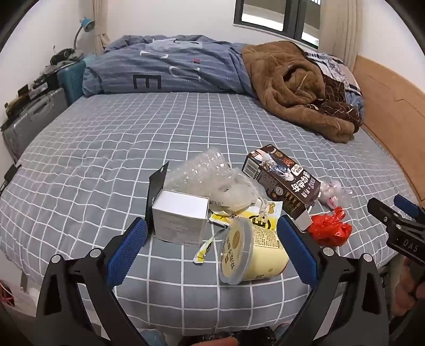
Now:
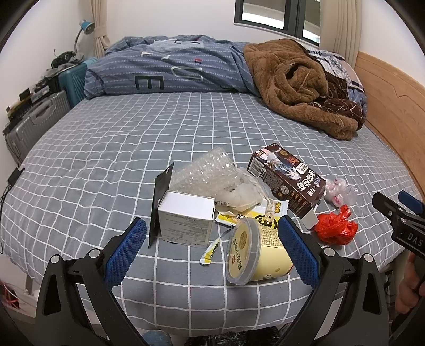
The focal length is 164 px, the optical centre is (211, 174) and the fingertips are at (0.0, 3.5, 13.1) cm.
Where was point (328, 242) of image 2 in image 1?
[322, 243]
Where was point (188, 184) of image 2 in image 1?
[183, 183]
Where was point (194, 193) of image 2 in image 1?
[189, 192]
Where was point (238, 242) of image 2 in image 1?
[231, 241]
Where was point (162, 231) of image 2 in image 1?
[156, 229]
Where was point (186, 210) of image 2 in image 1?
[181, 209]
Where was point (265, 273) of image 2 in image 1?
[258, 273]
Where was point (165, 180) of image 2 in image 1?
[159, 178]
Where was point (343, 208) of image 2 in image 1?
[338, 210]
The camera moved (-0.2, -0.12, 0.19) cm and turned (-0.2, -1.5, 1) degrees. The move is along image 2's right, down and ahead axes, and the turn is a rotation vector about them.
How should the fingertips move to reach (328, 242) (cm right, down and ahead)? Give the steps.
Match in image 1: (322, 243)
Lens distortion: too large to triangulate
Estimated depth ≈ 21.5 cm
Right of the camera ≈ 20.6 cm
Down from the camera ≈ 11.8 cm
Offset = (right, down, depth) − fingertips = (20.6, 11.8, 21.5) − (0.0, 3.5, 13.1) = (20.6, 8.3, 8.4) cm
Between the fingers? no
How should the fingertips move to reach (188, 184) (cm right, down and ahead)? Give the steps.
Match in image 1: (183, 183)
Lens distortion: small
With the camera's turn undone = (183, 183) rotated by (0.2, 1.5, -1) degrees = (188, 183)
Parallax in y = 183 − 184 = -1 px, too small to triangulate
Estimated depth ≈ 24.6 cm
Right of the camera = (x − centre x) × depth / focal length = (188 − 211) × 24.6 / 164 = -3.5 cm
Down from the camera = (y − centre y) × depth / focal length = (184 − 174) × 24.6 / 164 = 1.5 cm
Offset = (right, down, depth) − fingertips = (-3.5, 1.5, 24.6) − (0.0, 3.5, 13.1) = (-3.5, -2.0, 11.5) cm
Between the fingers? no
